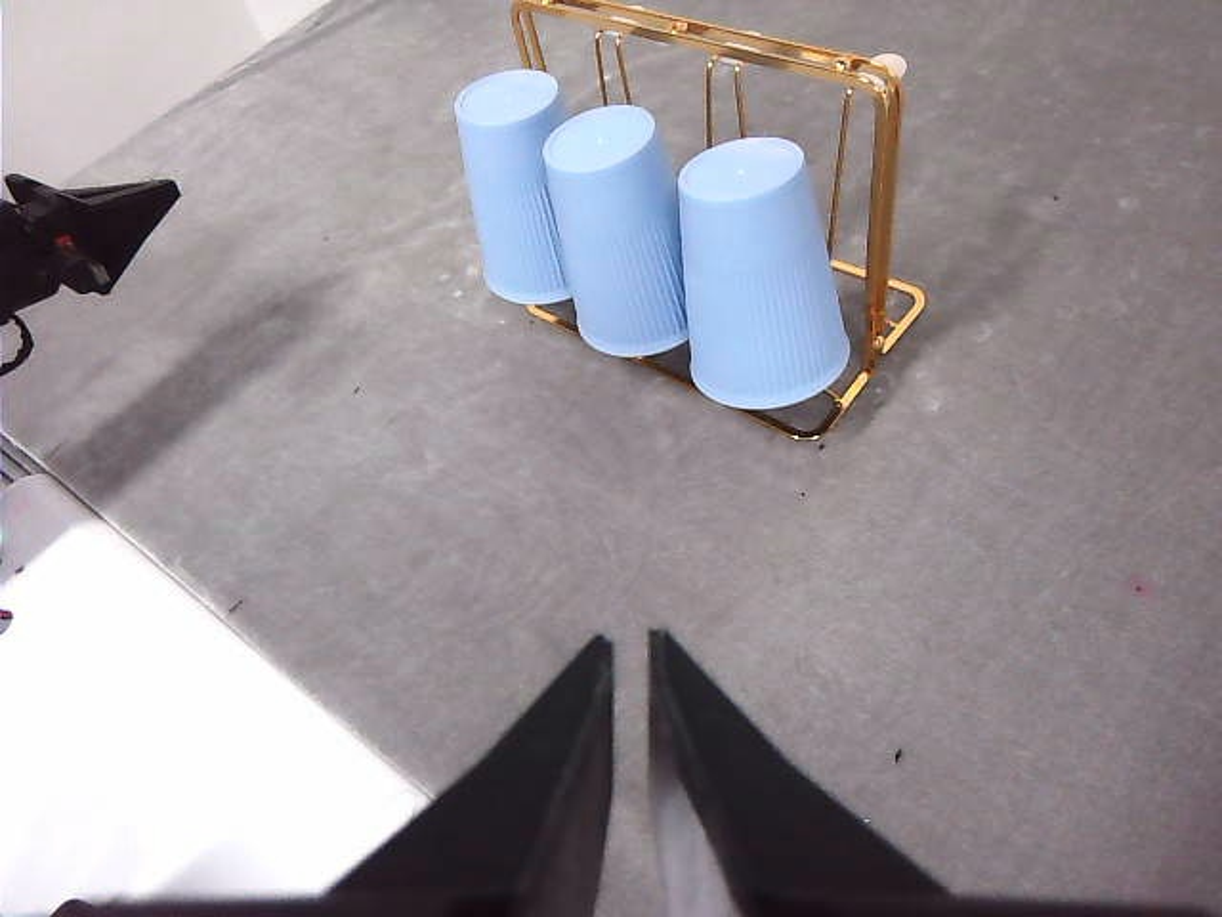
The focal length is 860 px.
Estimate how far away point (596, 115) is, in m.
0.413
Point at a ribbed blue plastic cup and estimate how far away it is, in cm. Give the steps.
Location: (770, 342)
Opposite edges: (752, 138), (774, 406)
Span in the image = √((774 − 752)² + (406 − 138)²) = 269 px
True span ≈ 12.4 cm
Distance = focal length × true span ÷ span in the image = 860 × 12.4 ÷ 269 = 39.6 cm
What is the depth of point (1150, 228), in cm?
50.8
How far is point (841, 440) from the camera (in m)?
0.460
